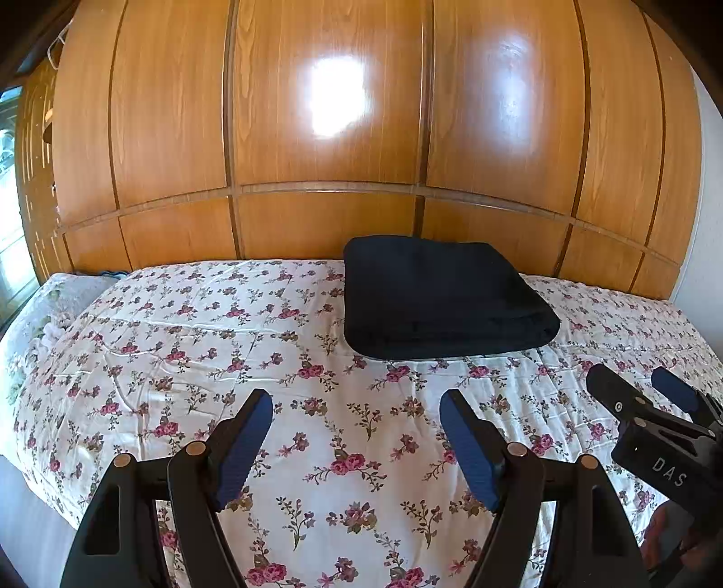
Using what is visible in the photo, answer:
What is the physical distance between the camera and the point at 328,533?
162mm

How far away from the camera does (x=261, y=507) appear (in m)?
0.176

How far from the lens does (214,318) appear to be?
0.389 m

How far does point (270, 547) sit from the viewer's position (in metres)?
0.148

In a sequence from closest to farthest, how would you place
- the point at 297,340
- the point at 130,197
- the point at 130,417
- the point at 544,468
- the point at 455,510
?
1. the point at 544,468
2. the point at 455,510
3. the point at 130,417
4. the point at 297,340
5. the point at 130,197

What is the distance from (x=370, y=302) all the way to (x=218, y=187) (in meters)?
0.441

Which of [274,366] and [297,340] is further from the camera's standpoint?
[297,340]

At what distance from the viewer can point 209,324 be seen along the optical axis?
0.378 m

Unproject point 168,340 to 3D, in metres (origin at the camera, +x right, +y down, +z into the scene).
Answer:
(-0.274, 0.038, 0.342)

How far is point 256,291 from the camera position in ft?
1.486

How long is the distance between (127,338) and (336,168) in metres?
0.480

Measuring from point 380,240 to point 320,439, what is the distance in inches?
12.90

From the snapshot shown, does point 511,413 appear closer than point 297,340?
Yes

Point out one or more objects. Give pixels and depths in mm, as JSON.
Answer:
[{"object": "floral bedspread", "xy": [217, 362], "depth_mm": 315}, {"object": "pants", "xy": [441, 299], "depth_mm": 331}]

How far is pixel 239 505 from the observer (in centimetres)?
17.4

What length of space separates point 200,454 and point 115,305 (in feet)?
1.806

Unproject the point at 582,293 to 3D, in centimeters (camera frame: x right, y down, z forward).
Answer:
(52.9, -5.0, 48.7)

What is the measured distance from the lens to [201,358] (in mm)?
318
